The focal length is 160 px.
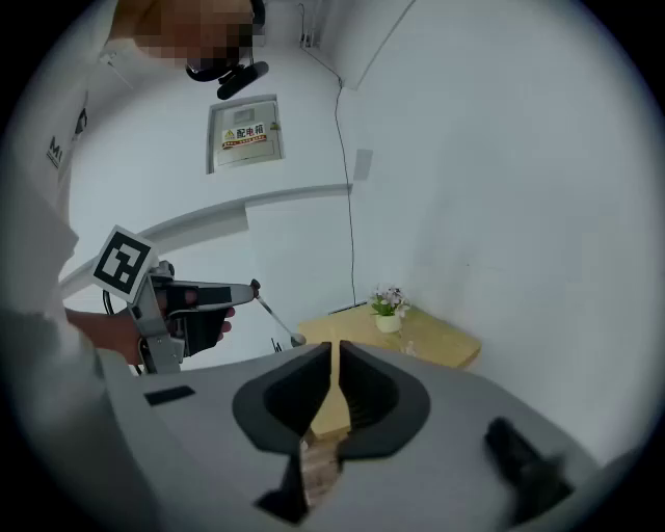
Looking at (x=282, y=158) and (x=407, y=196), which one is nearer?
(x=407, y=196)

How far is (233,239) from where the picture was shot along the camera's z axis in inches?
34.58

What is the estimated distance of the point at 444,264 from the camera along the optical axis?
557 mm

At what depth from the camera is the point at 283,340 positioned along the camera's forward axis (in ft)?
3.333

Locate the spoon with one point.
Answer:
[298,340]

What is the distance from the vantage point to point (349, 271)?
1085mm

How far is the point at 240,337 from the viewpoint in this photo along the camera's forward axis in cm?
95.0

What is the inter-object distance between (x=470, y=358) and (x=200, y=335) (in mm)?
699

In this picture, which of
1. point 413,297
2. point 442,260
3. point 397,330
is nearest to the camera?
point 442,260

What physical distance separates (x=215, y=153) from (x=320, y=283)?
3.574 ft

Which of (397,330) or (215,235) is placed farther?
(215,235)

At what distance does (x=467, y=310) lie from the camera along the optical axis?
1.561ft

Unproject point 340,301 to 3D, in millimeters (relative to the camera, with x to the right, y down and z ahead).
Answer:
(39, 260, 1088)

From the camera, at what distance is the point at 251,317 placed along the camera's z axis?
95.9 cm

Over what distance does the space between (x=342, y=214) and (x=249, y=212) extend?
0.584 meters

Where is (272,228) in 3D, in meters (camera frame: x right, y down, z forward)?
(-0.372, -0.222, 0.892)

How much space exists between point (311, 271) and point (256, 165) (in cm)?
72.9

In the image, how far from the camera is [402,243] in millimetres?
771
